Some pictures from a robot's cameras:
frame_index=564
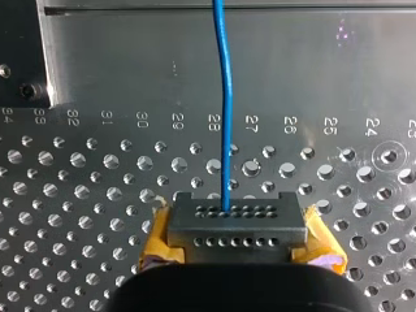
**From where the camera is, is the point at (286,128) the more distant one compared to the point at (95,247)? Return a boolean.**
false

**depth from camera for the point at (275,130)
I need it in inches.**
8 inches

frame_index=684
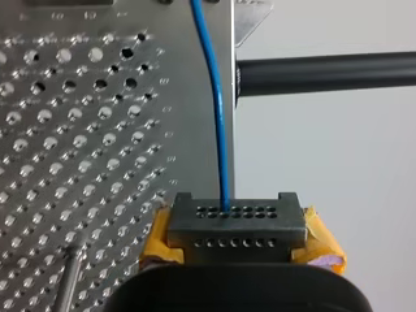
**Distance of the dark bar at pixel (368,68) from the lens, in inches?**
13 inches

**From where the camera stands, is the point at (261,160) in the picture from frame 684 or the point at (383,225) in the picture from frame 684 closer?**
the point at (261,160) in the picture from frame 684

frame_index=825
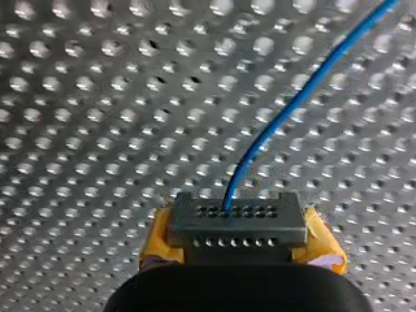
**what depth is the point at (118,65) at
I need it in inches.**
9 inches

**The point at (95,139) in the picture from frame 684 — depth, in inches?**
11 inches

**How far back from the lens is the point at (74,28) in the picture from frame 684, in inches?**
10 inches

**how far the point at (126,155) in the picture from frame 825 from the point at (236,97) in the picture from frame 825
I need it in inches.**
3 inches

